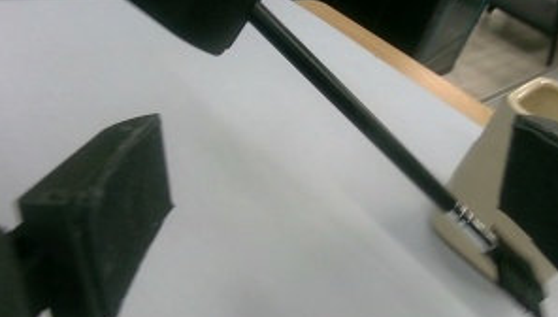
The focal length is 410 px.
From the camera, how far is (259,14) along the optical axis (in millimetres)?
100

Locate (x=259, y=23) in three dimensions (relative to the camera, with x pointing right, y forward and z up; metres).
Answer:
(-0.005, 0.102, 0.034)

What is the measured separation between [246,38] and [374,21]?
1053 mm

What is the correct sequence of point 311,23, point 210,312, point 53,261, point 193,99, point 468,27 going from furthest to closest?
point 468,27 > point 311,23 > point 193,99 > point 210,312 > point 53,261

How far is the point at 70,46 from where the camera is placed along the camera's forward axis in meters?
0.350

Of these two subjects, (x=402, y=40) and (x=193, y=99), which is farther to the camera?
(x=402, y=40)

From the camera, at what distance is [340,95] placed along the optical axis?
10.8 cm

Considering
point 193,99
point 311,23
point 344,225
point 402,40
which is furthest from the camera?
point 402,40

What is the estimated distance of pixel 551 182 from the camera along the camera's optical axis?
75 mm

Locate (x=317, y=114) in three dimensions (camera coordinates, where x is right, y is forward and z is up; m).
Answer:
(0.035, 0.360, 0.039)

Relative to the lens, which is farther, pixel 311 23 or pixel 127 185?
pixel 311 23

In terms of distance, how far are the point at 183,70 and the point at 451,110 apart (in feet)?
0.907

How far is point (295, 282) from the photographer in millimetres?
230

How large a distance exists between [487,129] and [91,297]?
0.738ft

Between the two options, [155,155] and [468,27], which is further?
[468,27]

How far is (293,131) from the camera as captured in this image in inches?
13.13

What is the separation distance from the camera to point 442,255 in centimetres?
26.9

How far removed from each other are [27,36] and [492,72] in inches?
103.05

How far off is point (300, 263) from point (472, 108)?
1.177 feet

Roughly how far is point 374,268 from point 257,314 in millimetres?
79

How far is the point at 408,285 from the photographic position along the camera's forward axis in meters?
0.244

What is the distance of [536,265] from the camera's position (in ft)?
0.752

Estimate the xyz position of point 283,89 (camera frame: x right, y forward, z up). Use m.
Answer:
(0.005, 0.378, 0.064)
